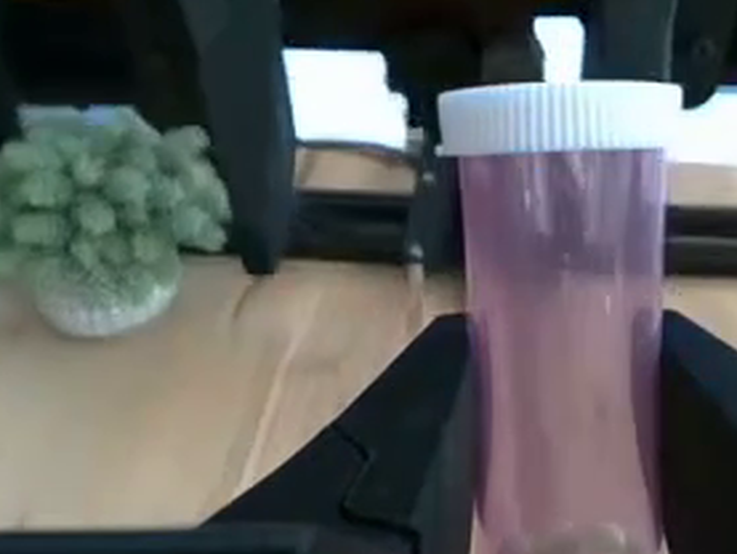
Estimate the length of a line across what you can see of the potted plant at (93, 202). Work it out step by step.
Real size ≈ 12.6 cm
Edges: (22, 137), (178, 279)
Apparent size = sqrt((178 - 22)^2 + (279 - 137)^2) = 211 px
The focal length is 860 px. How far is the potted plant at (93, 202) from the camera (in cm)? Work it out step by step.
Distance from the camera = focal length * real size / apparent size = 860 * 12.6 / 211 = 51.4 cm
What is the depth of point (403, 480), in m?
0.065
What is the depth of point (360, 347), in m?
0.574
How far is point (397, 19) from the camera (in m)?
0.168
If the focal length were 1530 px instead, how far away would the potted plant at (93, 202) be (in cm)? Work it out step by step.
Distance from the camera = focal length * real size / apparent size = 1530 * 12.6 / 211 = 91.4 cm
